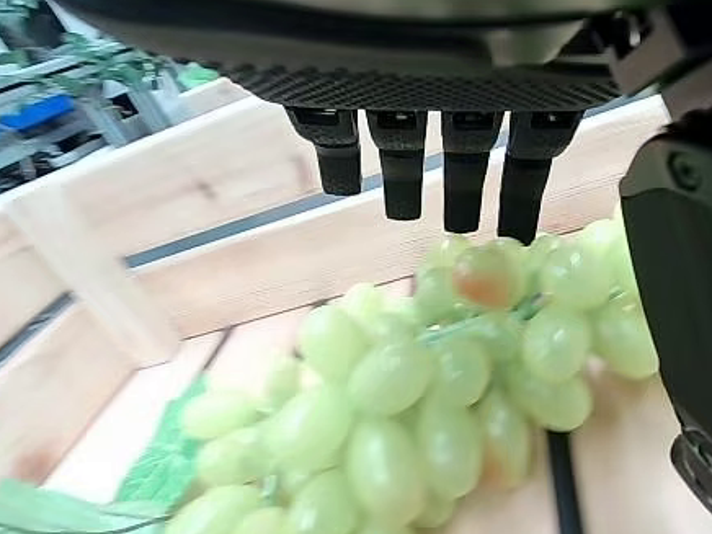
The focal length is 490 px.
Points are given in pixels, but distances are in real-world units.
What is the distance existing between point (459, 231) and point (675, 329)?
76 mm

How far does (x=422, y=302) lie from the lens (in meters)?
0.173

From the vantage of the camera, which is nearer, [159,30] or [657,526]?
[159,30]

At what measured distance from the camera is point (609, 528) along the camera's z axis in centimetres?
13.6

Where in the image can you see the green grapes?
[417, 404]

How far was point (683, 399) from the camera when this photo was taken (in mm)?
76

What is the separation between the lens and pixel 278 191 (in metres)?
0.316

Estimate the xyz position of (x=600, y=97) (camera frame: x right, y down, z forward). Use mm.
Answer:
(37, -26, 71)

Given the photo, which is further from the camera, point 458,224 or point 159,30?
point 458,224

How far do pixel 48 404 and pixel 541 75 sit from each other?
0.331 metres

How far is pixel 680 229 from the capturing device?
0.210 feet

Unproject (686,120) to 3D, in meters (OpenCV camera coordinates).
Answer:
(0.042, -0.019, 0.058)

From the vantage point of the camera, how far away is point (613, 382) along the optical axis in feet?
0.575

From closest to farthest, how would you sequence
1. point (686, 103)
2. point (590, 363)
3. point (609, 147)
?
point (686, 103), point (590, 363), point (609, 147)

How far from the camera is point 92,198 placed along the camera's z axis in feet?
1.127

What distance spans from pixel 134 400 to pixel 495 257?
0.256m

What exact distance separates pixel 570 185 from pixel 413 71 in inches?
8.80

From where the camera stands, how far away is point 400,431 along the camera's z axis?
148mm
